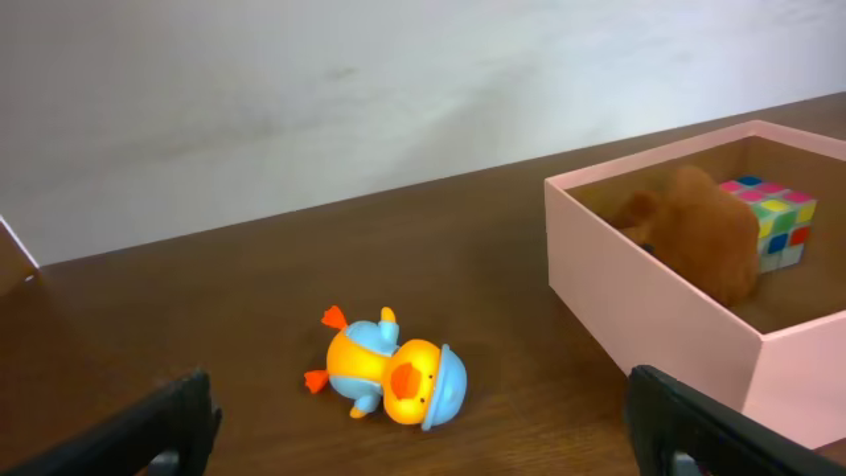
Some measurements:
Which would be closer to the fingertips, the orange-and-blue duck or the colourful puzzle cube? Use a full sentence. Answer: Among the orange-and-blue duck and the colourful puzzle cube, the end effector's fingertips are closer to the orange-and-blue duck.
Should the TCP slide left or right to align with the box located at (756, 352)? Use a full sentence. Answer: Aligning the TCP with the box located at (756, 352) requires a shift to the right.
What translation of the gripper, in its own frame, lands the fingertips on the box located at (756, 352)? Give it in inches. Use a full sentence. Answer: The gripper should go 5.5 in right, 1.9 in down and 2.7 in forward.
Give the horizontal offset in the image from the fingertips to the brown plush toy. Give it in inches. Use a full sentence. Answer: Lining my fingers up with the brown plush toy takes a sideways move of 7.2 in right.
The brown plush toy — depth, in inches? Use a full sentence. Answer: The distance between the lens and the brown plush toy is 11.5 in.
